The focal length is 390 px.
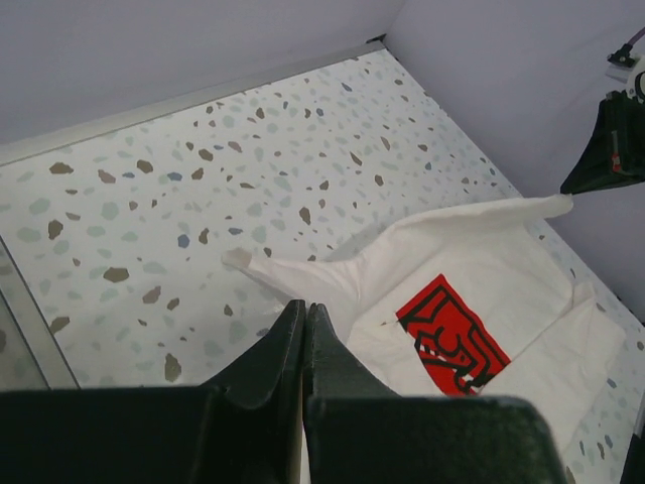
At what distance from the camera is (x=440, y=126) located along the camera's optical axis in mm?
695

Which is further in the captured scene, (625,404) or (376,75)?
(376,75)

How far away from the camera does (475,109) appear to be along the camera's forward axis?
0.731 m

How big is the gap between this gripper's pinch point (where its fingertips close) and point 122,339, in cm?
26.9

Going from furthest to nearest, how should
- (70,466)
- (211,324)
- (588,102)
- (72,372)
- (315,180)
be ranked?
1. (588,102)
2. (315,180)
3. (211,324)
4. (72,372)
5. (70,466)

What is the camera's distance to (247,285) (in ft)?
1.356

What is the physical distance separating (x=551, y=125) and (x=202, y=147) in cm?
56.9

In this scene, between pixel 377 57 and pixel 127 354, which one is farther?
pixel 377 57

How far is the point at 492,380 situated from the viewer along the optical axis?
0.481 m

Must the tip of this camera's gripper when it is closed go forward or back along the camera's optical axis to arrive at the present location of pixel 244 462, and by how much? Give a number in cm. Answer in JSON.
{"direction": "back", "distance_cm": 9.9}

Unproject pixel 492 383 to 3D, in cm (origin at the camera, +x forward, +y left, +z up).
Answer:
(47.8, -20.0, -16.9)

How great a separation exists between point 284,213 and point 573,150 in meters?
0.513

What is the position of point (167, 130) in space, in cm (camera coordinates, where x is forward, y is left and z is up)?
(46.4, 19.2, 13.6)

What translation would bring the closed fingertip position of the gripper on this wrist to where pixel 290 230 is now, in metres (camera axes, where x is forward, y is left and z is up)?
(0.319, 0.037, 0.042)

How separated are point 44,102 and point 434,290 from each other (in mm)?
478

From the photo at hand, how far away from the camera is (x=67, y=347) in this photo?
12.79 inches

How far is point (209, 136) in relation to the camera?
484 mm

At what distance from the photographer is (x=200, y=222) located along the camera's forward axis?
426 millimetres

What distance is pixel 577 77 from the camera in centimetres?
60.4

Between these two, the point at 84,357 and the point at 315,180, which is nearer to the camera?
the point at 84,357

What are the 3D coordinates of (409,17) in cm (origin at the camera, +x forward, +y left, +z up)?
(74.0, -15.3, 43.2)

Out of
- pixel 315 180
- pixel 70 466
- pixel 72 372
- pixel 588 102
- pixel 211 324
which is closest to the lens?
pixel 70 466

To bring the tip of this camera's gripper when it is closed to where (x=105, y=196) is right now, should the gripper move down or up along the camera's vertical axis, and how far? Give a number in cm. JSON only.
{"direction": "up", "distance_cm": 7.5}

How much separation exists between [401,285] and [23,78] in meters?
0.439

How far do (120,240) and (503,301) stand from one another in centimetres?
49.1

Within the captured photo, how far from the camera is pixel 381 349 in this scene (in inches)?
17.36

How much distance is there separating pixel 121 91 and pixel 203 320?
0.269m
